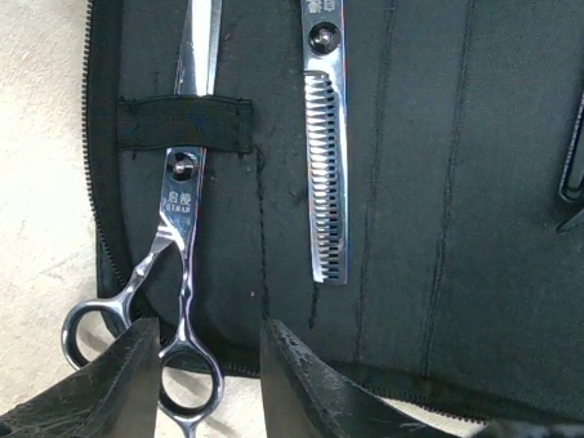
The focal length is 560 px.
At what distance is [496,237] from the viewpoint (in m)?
0.166

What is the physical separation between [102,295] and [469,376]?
11.8cm

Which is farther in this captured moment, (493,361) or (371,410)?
(493,361)

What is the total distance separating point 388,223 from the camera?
169mm

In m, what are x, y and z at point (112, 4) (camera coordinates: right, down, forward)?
(-0.053, -0.064, 0.163)

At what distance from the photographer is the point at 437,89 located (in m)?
0.165

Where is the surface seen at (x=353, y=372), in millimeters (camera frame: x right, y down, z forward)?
(19, 48, 175)

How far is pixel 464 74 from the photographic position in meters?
0.163

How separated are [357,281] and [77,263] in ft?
0.304

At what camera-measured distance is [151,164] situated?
168 millimetres

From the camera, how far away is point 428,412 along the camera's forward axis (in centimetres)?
17.6

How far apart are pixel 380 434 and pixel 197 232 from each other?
0.111 metres

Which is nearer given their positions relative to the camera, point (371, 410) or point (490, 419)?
point (371, 410)

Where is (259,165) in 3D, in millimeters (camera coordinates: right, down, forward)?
(-10, -16, 170)

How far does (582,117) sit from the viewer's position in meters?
0.150

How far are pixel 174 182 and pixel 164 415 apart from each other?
8.4 centimetres

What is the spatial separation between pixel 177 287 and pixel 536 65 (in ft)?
0.394

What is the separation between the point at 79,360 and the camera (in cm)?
18.5

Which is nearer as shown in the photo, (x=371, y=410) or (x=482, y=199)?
(x=371, y=410)

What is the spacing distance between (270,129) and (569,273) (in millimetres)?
91

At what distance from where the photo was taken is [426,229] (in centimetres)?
16.9
